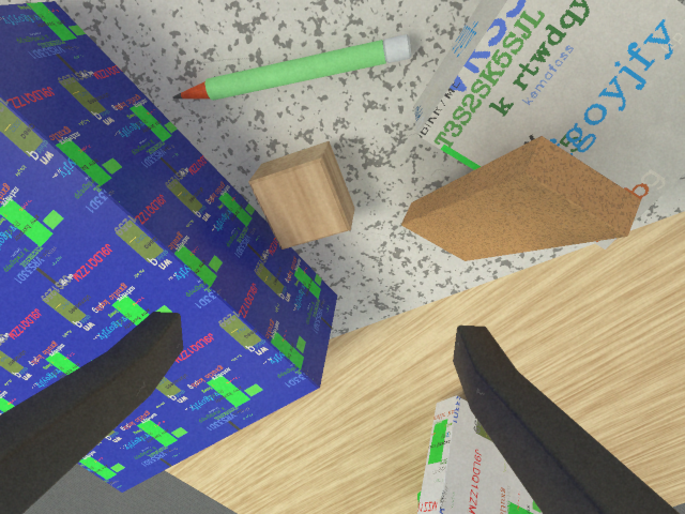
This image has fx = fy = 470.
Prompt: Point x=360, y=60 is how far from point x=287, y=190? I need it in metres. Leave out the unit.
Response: 0.070

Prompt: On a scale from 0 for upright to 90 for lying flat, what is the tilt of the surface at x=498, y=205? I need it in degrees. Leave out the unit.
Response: 41

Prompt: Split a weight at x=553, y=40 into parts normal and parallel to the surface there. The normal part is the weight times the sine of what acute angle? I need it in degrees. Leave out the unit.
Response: 90

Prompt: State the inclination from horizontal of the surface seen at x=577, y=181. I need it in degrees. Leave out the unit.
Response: 41

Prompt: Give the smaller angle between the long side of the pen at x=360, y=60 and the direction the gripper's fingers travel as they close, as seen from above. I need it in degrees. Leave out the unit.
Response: 14

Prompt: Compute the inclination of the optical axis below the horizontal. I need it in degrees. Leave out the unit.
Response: 58

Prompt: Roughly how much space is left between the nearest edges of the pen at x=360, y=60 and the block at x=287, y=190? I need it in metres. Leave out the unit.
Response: 0.032

